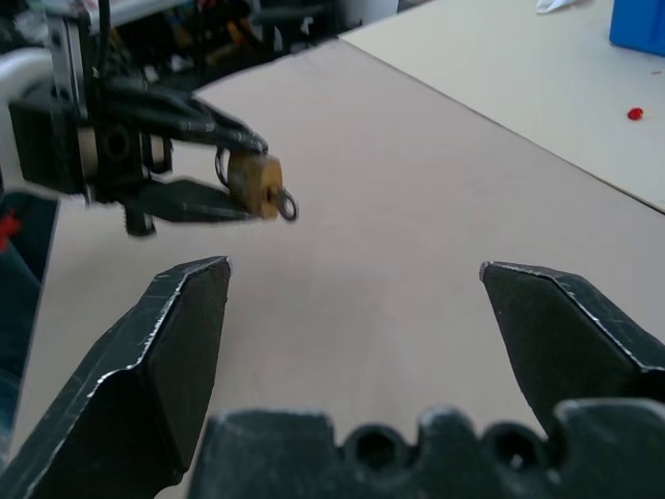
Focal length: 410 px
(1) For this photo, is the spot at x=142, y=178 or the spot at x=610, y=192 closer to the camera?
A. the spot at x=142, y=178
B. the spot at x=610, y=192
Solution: A.
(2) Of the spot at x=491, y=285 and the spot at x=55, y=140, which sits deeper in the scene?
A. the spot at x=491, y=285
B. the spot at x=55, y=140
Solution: B.
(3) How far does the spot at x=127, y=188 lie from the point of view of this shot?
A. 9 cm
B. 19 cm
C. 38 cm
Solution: B.
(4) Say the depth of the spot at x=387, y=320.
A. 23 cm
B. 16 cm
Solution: A.
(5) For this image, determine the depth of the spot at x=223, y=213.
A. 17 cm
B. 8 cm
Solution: A.
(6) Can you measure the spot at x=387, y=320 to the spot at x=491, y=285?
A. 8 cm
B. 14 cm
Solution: B.
